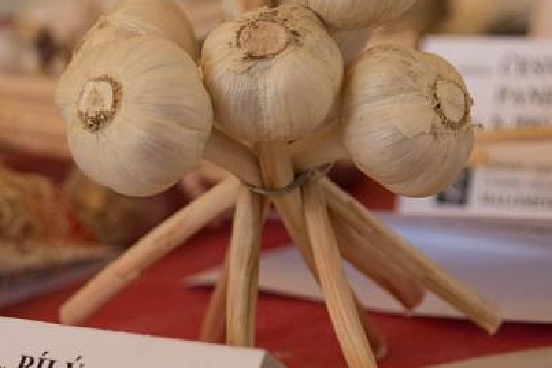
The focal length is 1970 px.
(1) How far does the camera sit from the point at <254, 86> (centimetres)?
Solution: Somewhere near 70.1 cm.
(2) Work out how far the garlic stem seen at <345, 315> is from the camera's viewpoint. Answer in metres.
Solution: That's 0.756 m.
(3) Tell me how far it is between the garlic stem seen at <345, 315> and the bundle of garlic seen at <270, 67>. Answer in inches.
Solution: Around 4.5 in.
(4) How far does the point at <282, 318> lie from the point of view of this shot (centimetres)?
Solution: Close to 89.4 cm.
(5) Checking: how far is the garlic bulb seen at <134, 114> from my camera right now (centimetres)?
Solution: The garlic bulb seen at <134, 114> sits about 69.1 cm away.
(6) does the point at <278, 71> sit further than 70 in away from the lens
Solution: No
